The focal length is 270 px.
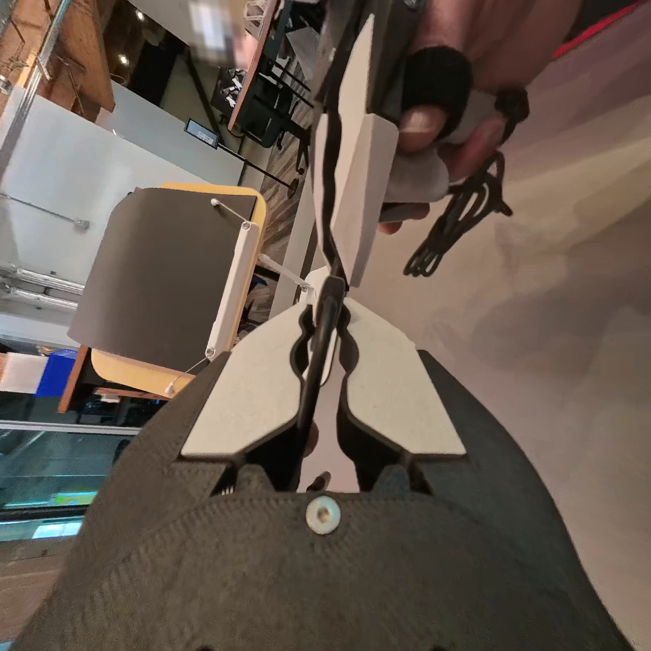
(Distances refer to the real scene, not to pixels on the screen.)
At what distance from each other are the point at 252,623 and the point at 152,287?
0.486 m

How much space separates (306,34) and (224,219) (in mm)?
3526

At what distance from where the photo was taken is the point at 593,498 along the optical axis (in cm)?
16.8

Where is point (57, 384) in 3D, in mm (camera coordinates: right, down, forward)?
(-1310, 289, 1335)

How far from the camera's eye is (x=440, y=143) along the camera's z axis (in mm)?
162

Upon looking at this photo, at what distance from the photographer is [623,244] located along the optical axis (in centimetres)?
18.7

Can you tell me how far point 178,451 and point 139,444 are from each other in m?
0.010

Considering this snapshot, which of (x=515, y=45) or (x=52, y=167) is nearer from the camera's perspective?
(x=515, y=45)

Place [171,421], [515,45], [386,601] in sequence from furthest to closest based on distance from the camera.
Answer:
1. [515,45]
2. [171,421]
3. [386,601]

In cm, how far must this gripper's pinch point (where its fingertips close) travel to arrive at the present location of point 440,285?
20.8

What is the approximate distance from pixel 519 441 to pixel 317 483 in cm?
19.6

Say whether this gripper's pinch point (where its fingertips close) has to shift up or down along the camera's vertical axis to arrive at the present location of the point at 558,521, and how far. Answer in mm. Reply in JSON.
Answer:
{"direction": "down", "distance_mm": 48}

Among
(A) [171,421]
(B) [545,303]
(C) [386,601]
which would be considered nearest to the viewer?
(C) [386,601]

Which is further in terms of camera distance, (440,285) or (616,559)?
(440,285)

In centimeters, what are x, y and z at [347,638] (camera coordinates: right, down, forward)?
(0.3, 4.2, 3.7)

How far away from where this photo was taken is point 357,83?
112 millimetres

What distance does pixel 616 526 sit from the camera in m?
0.157

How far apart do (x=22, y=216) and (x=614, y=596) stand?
5.262 metres

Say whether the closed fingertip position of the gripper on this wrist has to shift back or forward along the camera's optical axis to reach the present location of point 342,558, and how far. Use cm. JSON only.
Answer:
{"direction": "back", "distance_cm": 9.9}

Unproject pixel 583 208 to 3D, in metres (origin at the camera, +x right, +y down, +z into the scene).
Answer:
(0.200, -0.090, 0.211)

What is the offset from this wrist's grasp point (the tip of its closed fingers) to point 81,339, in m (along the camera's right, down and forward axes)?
(-0.412, 0.034, 0.318)

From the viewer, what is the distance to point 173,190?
46.3 centimetres

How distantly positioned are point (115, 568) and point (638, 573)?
24.6 cm

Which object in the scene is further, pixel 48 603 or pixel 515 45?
pixel 515 45

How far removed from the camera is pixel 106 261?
1.615ft

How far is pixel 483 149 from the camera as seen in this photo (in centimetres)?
15.9

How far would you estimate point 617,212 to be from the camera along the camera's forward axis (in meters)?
0.194
